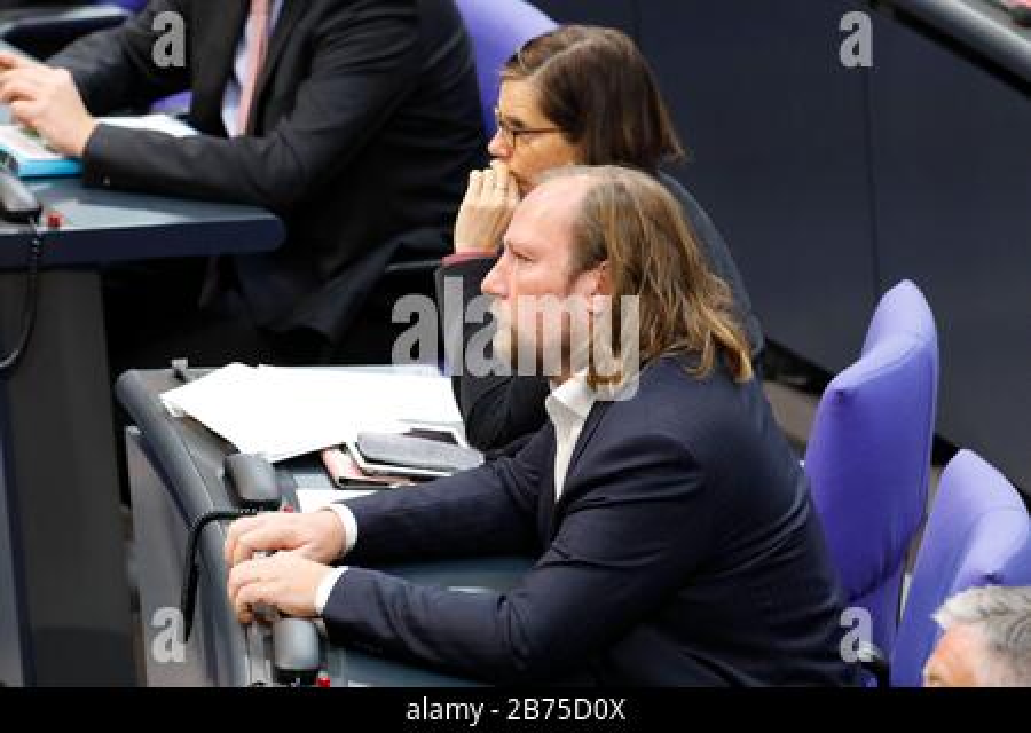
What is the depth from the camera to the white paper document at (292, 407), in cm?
603.1
